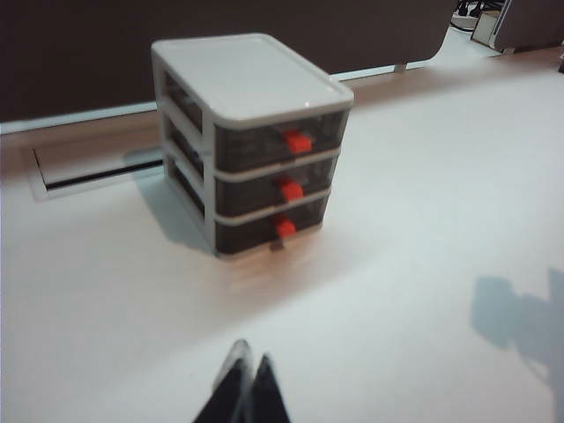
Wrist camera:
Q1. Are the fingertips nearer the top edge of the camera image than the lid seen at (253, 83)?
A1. no

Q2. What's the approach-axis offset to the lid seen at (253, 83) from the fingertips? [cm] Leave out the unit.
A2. 28.9

